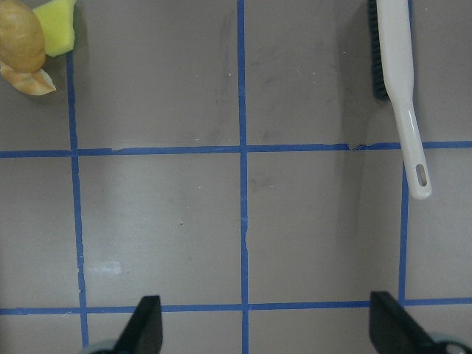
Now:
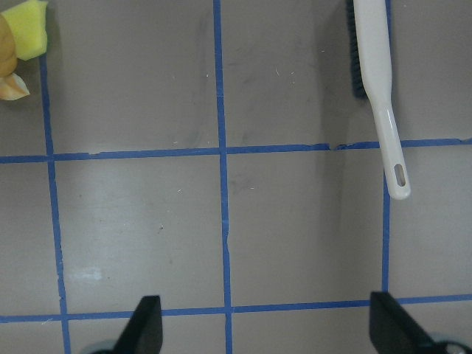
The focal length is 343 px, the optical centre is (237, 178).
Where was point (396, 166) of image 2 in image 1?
[417, 166]
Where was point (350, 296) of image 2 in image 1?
[367, 296]
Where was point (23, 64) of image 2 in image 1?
[50, 60]
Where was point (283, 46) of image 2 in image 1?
[305, 46]
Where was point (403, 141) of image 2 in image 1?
[423, 142]
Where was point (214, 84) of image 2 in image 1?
[236, 83]
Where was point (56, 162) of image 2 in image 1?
[80, 157]
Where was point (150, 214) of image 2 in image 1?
[171, 210]
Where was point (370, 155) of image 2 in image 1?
[389, 156]
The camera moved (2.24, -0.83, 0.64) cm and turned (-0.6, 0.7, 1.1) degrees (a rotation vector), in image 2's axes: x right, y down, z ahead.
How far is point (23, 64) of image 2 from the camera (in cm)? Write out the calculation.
In image 1: (50, 60)
Lens distortion: small
Without the rotation = (50, 60) rotated by (0.6, -0.7, -1.1) degrees = (42, 59)
Disparity in x = 42 − 23 = 19 px
Pixels from centre = 42 − 237 = -195 px
Depth = (focal length × move right − pixels from centre × move ahead) / disparity = (343 × 2.24 − (-195) × 0.64) / 19 = (768.32 − (-124.8)) / 19 = 893.12 / 19 = 47.0 cm
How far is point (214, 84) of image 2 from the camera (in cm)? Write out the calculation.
In image 1: (236, 83)
Lens distortion: small
Without the rotation = (236, 83) rotated by (0.6, -0.7, -1.1) degrees = (230, 79)
Disparity in x = 230 − 214 = 16 px
Pixels from centre = 230 − 237 = -7 px
Depth = (focal length × move right − pixels from centre × move ahead) / disparity = (343 × 2.24 − (-7) × 0.64) / 16 = (768.32 − (-4.48)) / 16 = 772.8 / 16 = 48.3 cm
